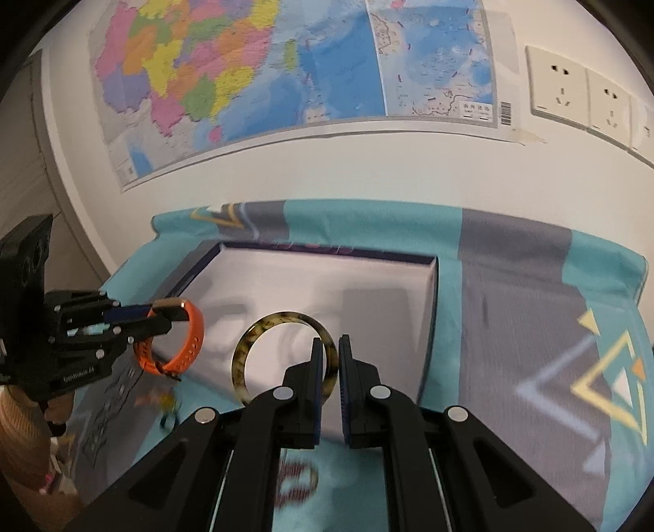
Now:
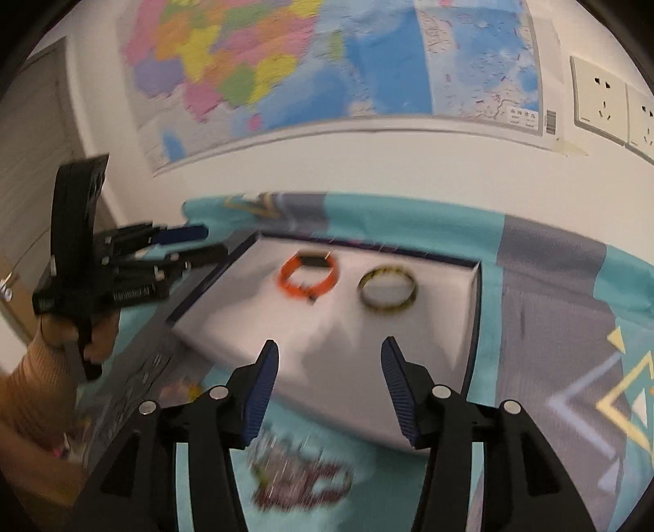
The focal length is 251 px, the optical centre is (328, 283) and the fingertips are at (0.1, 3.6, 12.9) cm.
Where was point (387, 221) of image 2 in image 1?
[346, 223]
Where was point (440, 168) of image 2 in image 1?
[395, 168]
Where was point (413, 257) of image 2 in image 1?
[371, 257]
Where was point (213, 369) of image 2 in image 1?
[183, 378]
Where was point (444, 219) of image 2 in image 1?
[401, 218]
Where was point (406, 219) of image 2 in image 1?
[363, 220]
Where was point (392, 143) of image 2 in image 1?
[347, 146]
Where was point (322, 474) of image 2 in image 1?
[288, 473]
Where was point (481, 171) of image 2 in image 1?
[436, 167]
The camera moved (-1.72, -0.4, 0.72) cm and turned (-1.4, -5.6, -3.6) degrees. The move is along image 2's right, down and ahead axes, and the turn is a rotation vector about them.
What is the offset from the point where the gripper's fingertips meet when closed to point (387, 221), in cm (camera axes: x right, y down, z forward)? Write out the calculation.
Same point in image 1: (346, 223)
Lens distortion: too large to triangulate
Depth ~ 32.7 cm
Right of the camera ~ 8.0 cm
Down from the camera ~ -8.4 cm
From the fingertips = (right, down, depth) - fingertips = (8.0, -8.4, 32.7) - (0.1, 3.6, 12.9) = (7.9, -12.0, 19.8) cm
Would closing now pinch that exact spot? no
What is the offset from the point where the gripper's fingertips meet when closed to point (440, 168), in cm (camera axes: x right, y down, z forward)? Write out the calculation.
Same point in image 1: (395, 168)
Lens distortion: too large to triangulate
Depth ~ 26.3 cm
Right of the camera ~ 13.7 cm
Down from the camera ~ -14.0 cm
From the fingertips = (right, down, depth) - fingertips = (13.7, -14.0, 26.3) - (0.1, 3.6, 12.9) = (13.6, -17.6, 13.4) cm
Would closing now pinch that exact spot? no
